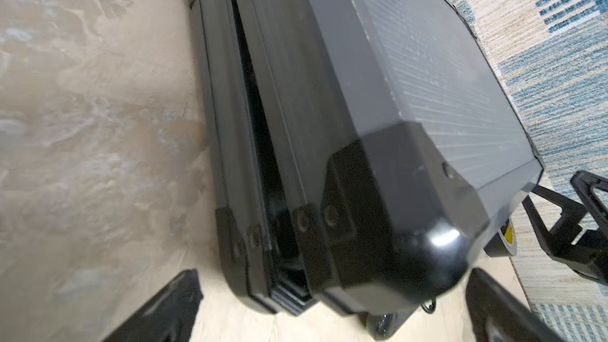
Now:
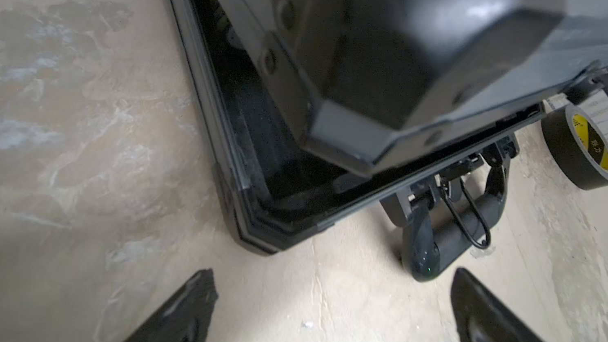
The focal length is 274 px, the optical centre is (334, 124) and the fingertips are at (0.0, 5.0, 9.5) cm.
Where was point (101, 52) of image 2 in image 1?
[88, 38]
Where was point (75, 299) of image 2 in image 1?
[0, 337]
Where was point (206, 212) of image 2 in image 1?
[173, 242]
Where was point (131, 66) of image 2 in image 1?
[120, 62]
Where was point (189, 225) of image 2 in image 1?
[154, 255]
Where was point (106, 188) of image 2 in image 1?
[65, 200]
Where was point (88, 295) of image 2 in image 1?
[19, 333]
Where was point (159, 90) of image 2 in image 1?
[146, 95]
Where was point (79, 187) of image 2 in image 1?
[32, 194]
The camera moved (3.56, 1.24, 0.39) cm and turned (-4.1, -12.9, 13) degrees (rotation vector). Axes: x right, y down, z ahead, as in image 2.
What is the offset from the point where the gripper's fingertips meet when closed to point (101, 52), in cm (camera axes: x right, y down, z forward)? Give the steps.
In image 1: (88, 38)
Lens distortion: small
Corrected for the turn = (88, 38) rotated by (4.1, 12.9, -13) degrees = (166, 75)
Shift in x = 166 − 101 = 65 px
Pixels from centre = 166 − 334 = -168 px
Depth = (focal length × move right − pixels from centre × move ahead) / shift = (274 × 3.56 − (-168) × 0.39) / 65 = (975.44 − (-65.52)) / 65 = 1040.96 / 65 = 16.0 cm
Right of the camera ≈ -13.6 cm
Down from the camera ≈ -3.9 cm
From the fingertips = (right, down, depth) − fingertips = (-13.6, -3.9, 16.0) − (0.0, 5.0, 9.5) = (-13.6, -8.9, 6.5) cm
Between the fingers? no
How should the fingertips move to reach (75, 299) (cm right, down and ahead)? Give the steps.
In image 1: (0, 337)
Lens distortion: small
Corrected for the turn = (0, 337) rotated by (4.1, 12.9, -13) degrees = (171, 320)
Shift in x = 171 − 75 = 96 px
Pixels from centre = 171 − 334 = -163 px
Depth = (focal length × move right − pixels from centre × move ahead) / shift = (274 × 3.56 − (-163) × 0.39) / 96 = (975.44 − (-63.57)) / 96 = 1039.01 / 96 = 10.8 cm
Right of the camera ≈ -10.2 cm
Down from the camera ≈ 6.5 cm
From the fingertips = (right, down, depth) − fingertips = (-10.2, 6.5, 10.8) − (0.0, 5.0, 9.5) = (-10.2, 1.5, 1.3) cm
Between the fingers? no
